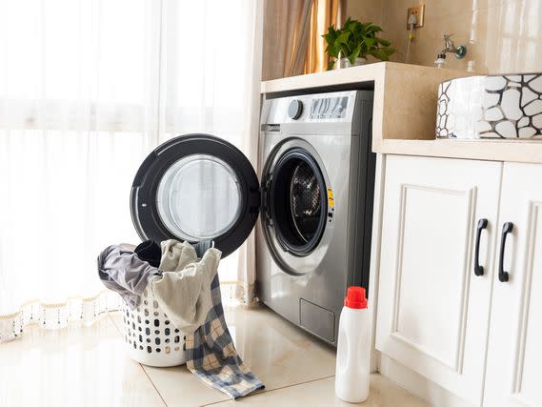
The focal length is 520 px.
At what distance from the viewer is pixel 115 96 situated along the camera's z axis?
2286 millimetres

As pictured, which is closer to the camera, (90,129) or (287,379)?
(287,379)

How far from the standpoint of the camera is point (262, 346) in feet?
7.00

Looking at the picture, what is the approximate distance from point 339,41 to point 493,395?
1.75 metres

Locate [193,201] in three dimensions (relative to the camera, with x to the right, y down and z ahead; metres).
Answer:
(-0.32, -0.01, 2.19)

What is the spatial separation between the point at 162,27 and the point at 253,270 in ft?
3.99

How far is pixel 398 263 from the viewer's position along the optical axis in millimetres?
1746

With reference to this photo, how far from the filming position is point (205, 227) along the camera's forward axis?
2.22m

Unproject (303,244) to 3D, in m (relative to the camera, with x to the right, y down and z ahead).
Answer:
(0.14, 0.18, 2.28)

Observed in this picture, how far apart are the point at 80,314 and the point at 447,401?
5.17 feet

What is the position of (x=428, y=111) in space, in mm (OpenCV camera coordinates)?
(569, -334, 1862)

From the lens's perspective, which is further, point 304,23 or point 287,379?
point 304,23

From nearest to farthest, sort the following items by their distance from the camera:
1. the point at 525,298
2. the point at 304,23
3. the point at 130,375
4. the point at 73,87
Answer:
the point at 525,298 < the point at 130,375 < the point at 73,87 < the point at 304,23

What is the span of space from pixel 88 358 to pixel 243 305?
33.2 inches

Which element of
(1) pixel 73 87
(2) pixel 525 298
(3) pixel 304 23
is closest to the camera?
(2) pixel 525 298

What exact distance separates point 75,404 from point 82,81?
1.29 meters

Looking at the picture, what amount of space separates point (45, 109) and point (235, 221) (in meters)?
0.91

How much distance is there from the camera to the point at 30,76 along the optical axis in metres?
2.12

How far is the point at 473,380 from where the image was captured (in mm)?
1477

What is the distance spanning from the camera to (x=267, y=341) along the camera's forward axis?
2.18 metres

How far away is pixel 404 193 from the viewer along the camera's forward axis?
172 centimetres

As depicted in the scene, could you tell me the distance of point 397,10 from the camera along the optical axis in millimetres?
2837

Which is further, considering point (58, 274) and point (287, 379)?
point (58, 274)
